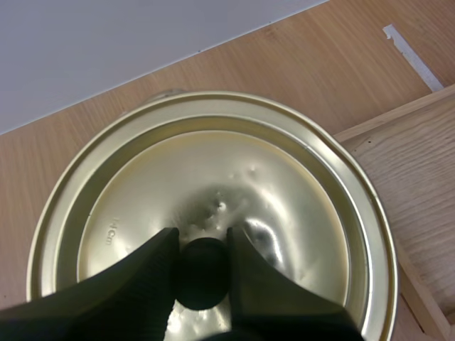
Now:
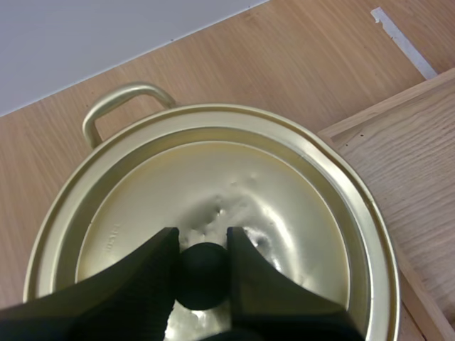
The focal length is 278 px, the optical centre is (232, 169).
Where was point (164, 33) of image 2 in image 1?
[193, 45]
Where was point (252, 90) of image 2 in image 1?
[270, 98]
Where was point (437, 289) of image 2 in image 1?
[434, 284]
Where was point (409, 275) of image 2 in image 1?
[407, 269]
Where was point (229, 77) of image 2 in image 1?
[249, 86]
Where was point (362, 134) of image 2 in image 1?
[369, 141]
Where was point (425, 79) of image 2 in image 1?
[432, 91]
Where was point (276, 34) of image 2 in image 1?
[294, 47]
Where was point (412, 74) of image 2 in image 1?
[420, 87]
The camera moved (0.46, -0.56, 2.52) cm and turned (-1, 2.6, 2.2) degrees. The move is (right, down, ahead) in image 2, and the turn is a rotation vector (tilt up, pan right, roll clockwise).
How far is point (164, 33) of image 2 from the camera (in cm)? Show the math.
In image 1: (193, 45)
Lens distortion: small
Without the rotation = (193, 45) rotated by (1, -2.6, -2.2) degrees = (175, 40)
Shift in x = 175 - 164 = 11 px
Pixels from centre = 175 - 232 = -57 px
Depth = (focal length × move right - pixels from centre × move ahead) / shift = (278 × 0.46 - (-57) × 2.52) / 11 = (127.88 - (-143.64)) / 11 = 271.52 / 11 = 24.7 cm
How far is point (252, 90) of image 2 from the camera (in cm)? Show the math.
In image 1: (270, 98)
Lens distortion: small
Without the rotation = (270, 98) rotated by (1, -2.6, -2.2) degrees = (255, 92)
Shift in x = 255 - 252 = 3 px, too small to triangulate
Depth ≈ 24.3 cm
